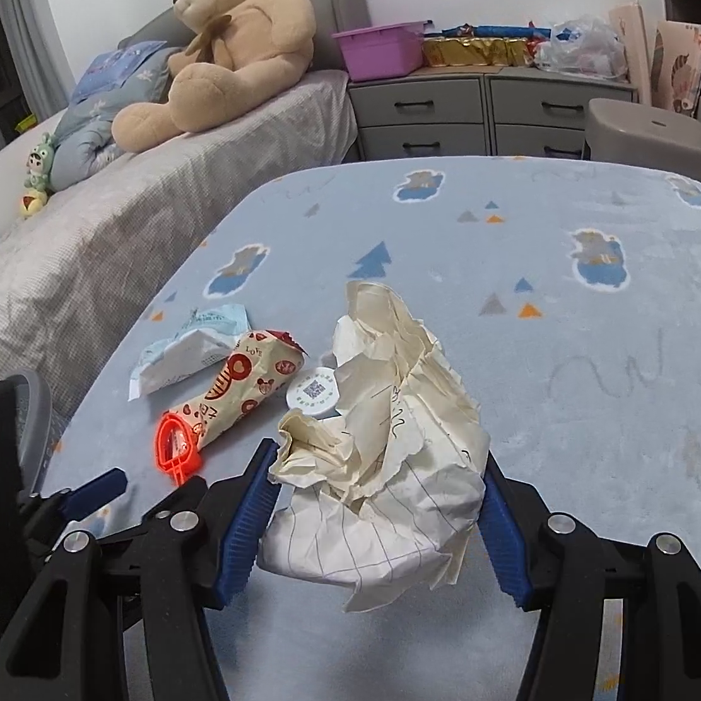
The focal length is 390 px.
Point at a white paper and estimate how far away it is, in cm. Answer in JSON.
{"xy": [381, 515], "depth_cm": 9.4}
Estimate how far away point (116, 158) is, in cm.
112.3
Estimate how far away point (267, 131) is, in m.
0.84
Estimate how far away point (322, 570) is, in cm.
8.6
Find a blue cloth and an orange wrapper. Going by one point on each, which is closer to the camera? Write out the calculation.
Blue cloth: at (108, 70), depth ≈ 100.5 cm
Orange wrapper: at (262, 361), depth ≈ 22.8 cm
Comparison: 22.8 < 100.5
Closer to the camera: orange wrapper
